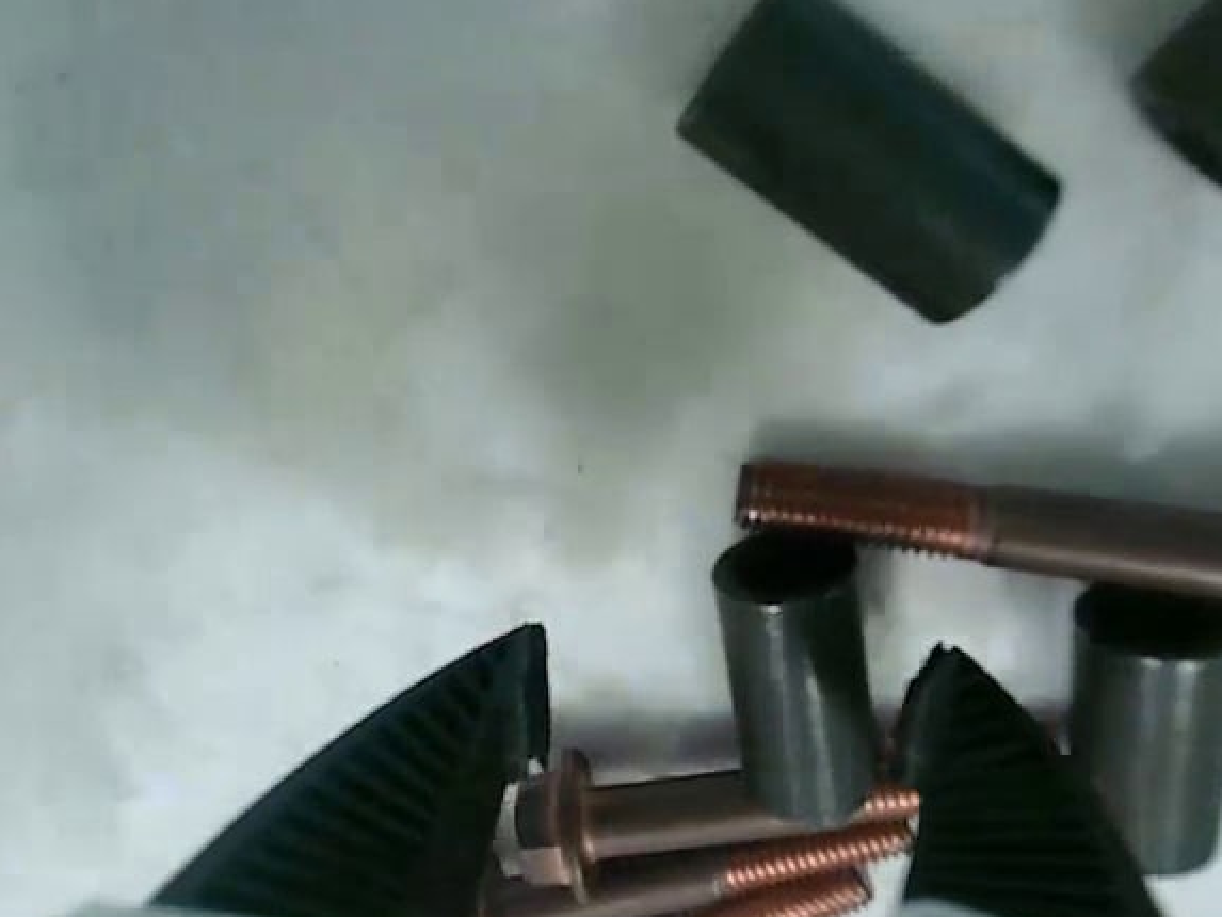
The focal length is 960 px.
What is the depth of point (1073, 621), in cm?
13.3
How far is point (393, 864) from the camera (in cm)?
8.7
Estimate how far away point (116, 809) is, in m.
0.176
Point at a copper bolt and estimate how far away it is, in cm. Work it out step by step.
Location: (1016, 529)
Endpoints: (996, 565), (1005, 486)
Span in the image = √((1005 − 996)² + (565 − 486)²) = 80 px
Physical span ≈ 1.0 cm
Depth = focal length × physical span ÷ span in the image = 960 × 1.0 ÷ 80 = 12.0 cm
